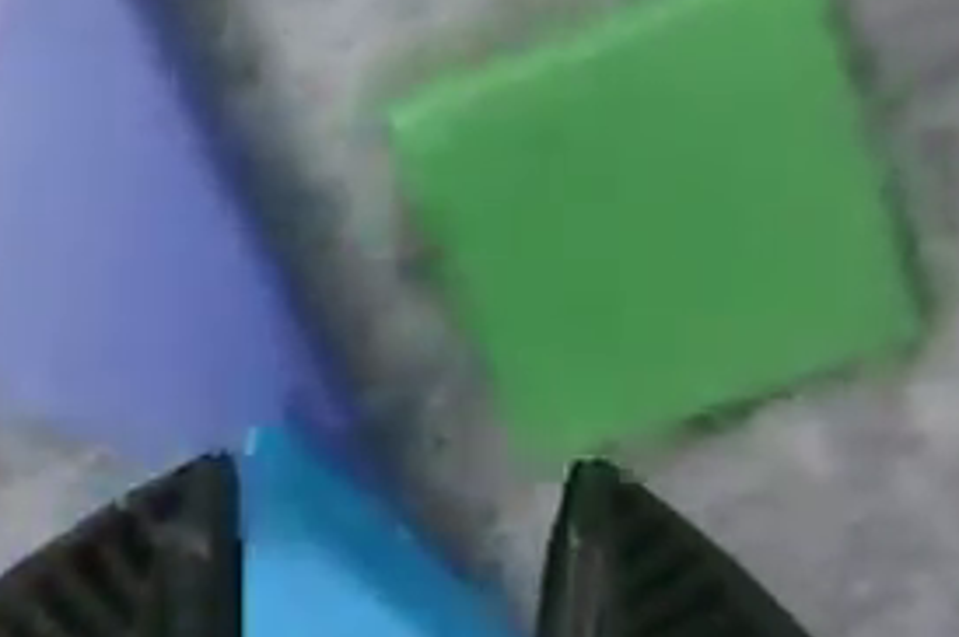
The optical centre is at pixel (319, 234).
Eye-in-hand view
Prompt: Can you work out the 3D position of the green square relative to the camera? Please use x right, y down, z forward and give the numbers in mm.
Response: (29, -3, 133)

